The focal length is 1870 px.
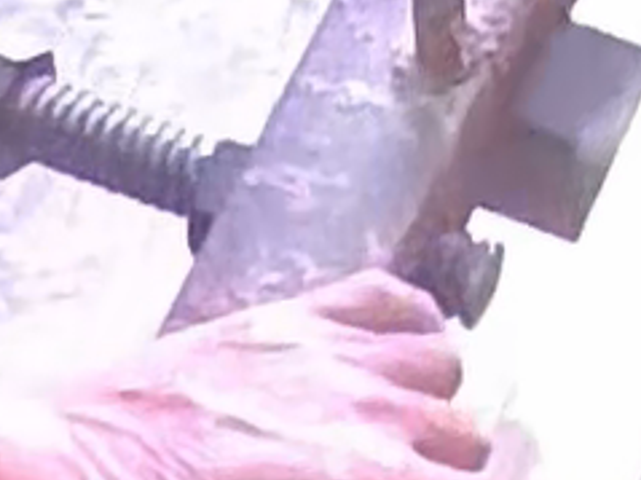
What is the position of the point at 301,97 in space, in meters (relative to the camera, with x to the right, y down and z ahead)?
(-0.005, -0.042, 0.557)

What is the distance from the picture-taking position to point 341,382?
0.485 m

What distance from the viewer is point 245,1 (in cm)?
148.2

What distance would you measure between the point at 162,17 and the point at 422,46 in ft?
3.206

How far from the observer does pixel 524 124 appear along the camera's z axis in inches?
25.32

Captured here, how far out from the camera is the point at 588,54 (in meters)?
0.651

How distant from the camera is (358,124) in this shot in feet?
1.799

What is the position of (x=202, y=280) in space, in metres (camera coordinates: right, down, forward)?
(-0.033, 0.011, 0.534)

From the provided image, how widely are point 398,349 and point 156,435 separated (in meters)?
0.076

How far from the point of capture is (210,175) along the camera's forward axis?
603mm

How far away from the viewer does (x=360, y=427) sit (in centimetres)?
47.3

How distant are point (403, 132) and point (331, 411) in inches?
4.16

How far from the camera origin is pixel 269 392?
0.482 meters

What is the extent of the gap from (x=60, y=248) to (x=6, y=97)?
79.2 centimetres

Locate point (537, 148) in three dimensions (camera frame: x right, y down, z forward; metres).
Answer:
(0.076, -0.032, 0.649)

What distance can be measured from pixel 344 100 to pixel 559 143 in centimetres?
12.3

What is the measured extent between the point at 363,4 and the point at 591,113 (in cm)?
12.4

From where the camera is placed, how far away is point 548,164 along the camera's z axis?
2.139ft
